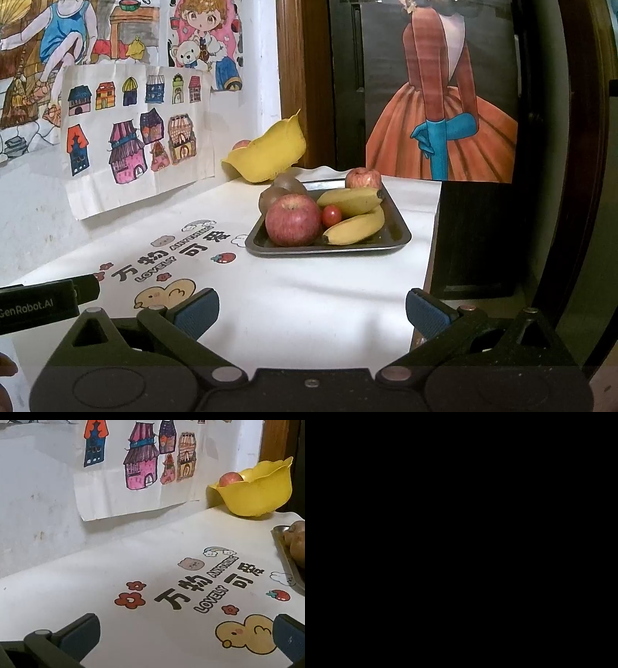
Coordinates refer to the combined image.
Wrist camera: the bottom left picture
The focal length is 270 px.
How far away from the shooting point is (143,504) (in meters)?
0.46

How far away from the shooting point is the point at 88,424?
1.091ft

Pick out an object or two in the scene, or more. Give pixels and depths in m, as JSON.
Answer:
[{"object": "yellow bowl", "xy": [257, 495], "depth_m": 0.555}, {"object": "tray", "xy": [293, 568], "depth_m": 0.350}]

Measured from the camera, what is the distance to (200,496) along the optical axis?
0.63m

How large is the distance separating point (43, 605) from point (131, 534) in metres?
0.23

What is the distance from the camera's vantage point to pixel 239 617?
260 millimetres

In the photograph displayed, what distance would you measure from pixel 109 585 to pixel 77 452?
0.584 feet

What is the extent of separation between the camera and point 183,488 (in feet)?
1.81

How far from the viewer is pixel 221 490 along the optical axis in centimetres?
60.6

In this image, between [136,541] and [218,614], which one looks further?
[136,541]

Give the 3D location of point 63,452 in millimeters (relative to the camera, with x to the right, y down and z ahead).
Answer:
(-115, -116, 318)

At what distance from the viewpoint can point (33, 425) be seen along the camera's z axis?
0.889ft

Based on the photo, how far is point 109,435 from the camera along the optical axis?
0.37 meters

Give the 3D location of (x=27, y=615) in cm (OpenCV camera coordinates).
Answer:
(-12.2, 6.7, 23.6)

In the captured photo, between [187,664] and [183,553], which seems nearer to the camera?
[187,664]

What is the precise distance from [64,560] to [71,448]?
0.478ft

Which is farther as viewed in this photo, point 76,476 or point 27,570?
point 76,476

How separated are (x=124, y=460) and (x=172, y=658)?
0.30 meters
